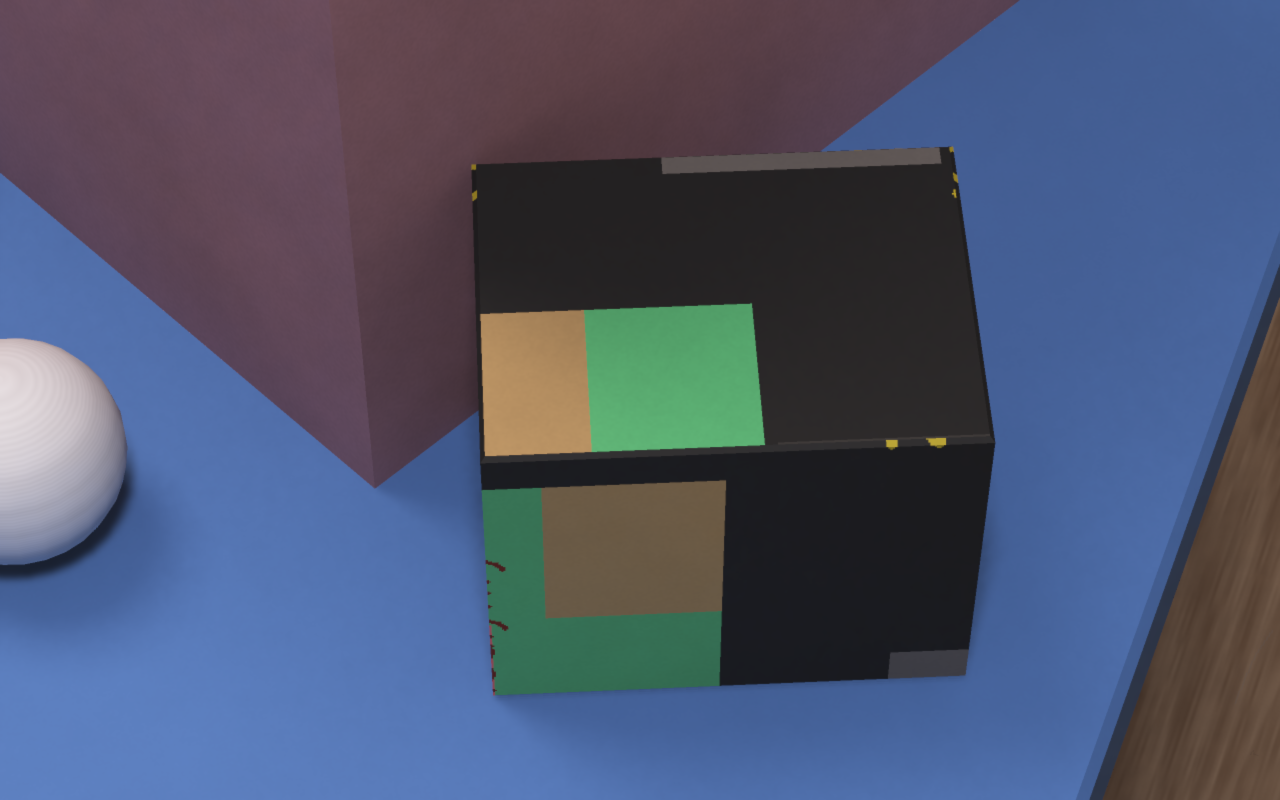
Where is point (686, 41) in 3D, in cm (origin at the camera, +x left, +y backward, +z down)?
(-0.8, -64.0, -6.4)

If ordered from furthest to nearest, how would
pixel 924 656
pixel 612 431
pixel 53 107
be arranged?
pixel 53 107
pixel 924 656
pixel 612 431

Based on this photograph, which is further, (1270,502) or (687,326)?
(1270,502)

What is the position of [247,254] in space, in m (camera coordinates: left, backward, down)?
(0.069, -0.632, -0.026)

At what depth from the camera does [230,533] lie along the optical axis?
0.644m

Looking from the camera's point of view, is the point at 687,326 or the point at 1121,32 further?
the point at 1121,32

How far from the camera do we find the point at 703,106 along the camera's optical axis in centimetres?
65.8

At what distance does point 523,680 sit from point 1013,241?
0.139m

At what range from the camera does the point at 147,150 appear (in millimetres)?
638

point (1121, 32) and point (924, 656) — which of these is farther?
point (1121, 32)

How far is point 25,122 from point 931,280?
185 millimetres

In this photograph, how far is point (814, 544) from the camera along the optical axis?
0.592 metres

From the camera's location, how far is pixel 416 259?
24.22 inches

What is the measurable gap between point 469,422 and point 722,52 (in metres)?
0.082

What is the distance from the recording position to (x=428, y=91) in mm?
588

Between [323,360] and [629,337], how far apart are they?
0.241 ft

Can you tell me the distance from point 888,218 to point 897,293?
16mm

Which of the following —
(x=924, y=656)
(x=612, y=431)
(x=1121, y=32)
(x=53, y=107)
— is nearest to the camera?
(x=612, y=431)

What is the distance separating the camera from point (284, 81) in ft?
1.906

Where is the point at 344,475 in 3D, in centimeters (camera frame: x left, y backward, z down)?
(5.4, -65.2, 1.4)

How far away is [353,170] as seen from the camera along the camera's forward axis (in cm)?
58.5

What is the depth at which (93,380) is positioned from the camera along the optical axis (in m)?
0.626

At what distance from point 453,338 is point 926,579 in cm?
9.9
